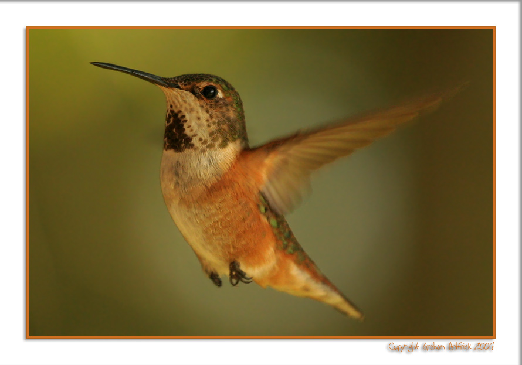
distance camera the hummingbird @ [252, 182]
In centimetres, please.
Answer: 14.3
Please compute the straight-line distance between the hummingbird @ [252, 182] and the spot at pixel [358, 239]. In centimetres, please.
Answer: 6.8
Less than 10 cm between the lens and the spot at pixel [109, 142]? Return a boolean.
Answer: False
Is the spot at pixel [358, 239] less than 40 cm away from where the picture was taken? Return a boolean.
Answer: True
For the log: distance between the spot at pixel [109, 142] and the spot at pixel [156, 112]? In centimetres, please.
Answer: 1.8
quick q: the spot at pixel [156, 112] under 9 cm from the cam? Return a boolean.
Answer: False
